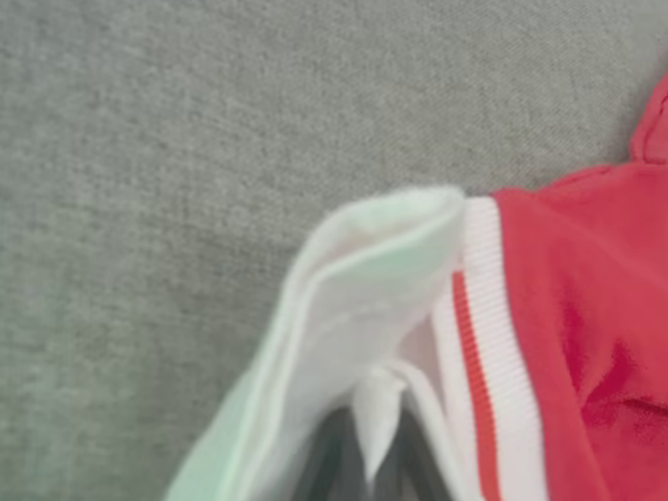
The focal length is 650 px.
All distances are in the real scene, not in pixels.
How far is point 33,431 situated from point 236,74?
0.06 metres

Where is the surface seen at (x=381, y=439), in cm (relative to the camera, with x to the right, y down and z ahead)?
(0.6, 2.5, 8.4)

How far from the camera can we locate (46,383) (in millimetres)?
76

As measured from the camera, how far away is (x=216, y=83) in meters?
0.10

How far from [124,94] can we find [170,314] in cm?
3.2

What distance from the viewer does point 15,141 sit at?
85mm

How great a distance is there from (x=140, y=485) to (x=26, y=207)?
0.04 metres

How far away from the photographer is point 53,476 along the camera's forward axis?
0.07 m

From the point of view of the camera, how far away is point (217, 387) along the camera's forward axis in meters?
0.09

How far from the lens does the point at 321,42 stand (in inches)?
4.66

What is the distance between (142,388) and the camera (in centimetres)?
8.0

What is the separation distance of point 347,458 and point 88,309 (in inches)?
1.47

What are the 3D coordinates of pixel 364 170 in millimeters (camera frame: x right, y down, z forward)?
(6, -14, 114)

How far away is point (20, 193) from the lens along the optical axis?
0.08 metres

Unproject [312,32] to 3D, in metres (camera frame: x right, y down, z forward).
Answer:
(-0.003, -0.038, 0.118)

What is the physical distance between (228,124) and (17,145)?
0.095 feet

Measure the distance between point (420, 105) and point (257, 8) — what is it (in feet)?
0.12

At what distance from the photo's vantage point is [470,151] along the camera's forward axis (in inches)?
5.31
